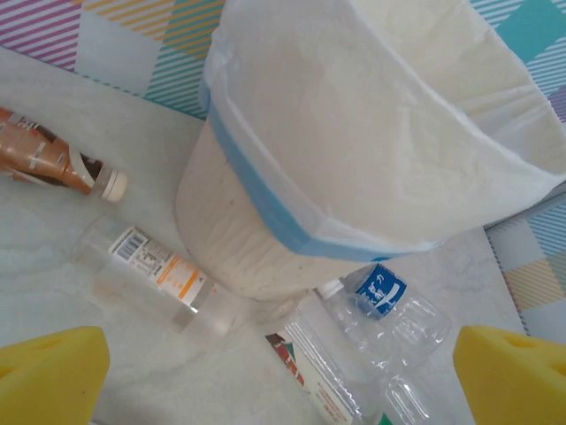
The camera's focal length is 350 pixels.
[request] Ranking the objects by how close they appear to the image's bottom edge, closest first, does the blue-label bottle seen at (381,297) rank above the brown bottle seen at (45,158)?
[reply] yes
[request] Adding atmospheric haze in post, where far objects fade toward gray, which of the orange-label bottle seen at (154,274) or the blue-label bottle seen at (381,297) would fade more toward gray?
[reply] the blue-label bottle
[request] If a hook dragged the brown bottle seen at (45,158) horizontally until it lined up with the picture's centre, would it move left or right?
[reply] right
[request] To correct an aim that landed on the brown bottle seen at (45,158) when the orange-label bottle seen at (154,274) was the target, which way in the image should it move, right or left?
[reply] right
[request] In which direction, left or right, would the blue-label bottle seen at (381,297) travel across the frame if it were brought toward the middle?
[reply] left
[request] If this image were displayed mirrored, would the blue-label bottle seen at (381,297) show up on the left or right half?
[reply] left
